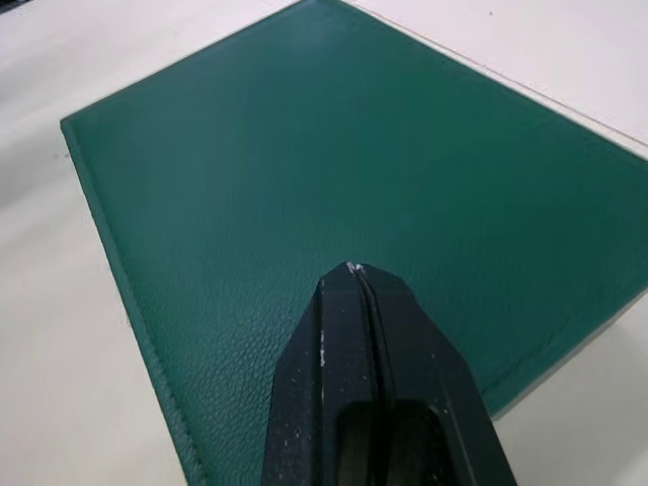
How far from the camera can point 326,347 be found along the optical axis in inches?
2.52

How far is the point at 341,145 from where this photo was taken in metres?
0.151

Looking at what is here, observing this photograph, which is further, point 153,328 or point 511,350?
point 153,328

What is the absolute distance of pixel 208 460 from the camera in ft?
0.291

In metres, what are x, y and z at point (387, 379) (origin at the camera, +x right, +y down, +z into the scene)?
(0.010, 0.021, 0.060)

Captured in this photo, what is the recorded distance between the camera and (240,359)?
10.4cm

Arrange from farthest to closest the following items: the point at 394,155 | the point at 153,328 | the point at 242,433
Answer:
the point at 394,155 > the point at 153,328 > the point at 242,433

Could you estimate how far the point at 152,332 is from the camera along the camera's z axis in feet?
0.392

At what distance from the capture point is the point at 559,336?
0.097 m

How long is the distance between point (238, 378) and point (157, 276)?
2.03 inches

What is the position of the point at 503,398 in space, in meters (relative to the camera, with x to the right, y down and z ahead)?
(0.042, 0.036, 0.091)

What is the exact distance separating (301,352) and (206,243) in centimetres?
8.1

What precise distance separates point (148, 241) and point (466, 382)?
12.3cm

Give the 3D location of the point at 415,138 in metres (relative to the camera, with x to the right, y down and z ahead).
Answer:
(0.034, -0.038, 0.146)

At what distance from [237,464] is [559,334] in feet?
0.270

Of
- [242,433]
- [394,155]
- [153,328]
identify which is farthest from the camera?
[394,155]

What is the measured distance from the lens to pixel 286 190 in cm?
14.2

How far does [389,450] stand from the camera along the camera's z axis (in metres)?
0.060

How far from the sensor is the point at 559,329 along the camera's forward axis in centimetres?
9.8

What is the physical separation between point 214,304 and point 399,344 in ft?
0.234

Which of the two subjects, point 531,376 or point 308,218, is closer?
point 531,376

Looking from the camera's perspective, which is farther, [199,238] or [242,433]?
[199,238]

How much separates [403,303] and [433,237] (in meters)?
0.050
